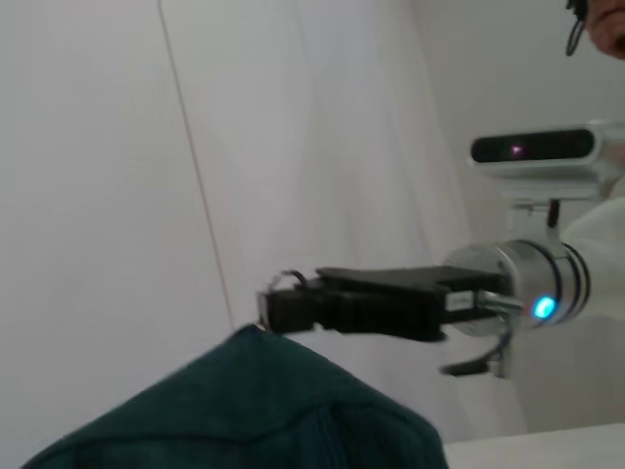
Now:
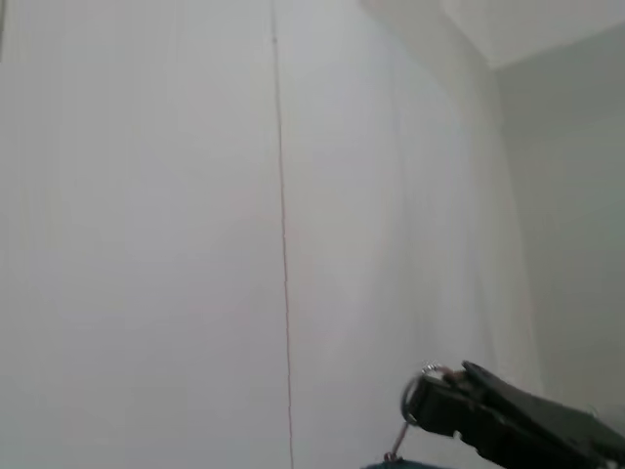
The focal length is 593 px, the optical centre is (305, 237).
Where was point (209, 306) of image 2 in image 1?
[124, 224]
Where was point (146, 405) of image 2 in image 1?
[75, 335]
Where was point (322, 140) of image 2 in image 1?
[218, 29]
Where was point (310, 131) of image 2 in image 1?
[202, 21]
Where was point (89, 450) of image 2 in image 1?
[21, 390]
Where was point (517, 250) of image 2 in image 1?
[437, 123]
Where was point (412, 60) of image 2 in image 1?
out of view
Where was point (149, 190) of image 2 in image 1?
[28, 107]
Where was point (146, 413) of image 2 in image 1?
[77, 343]
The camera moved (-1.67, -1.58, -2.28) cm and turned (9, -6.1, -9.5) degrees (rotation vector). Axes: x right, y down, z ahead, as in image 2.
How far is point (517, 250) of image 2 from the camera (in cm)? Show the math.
Match in image 1: (437, 123)
Lens distortion: small
Without the rotation = (437, 123) rotated by (-9, 6.1, 9.5) degrees = (512, 244)
Disparity in y = 244 − 250 = -6 px, too small to triangulate
Depth by eye ≈ 153.6 cm
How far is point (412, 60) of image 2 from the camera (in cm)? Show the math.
Match in image 1: out of view, so can't triangulate
Depth by eye ≈ 122.9 cm
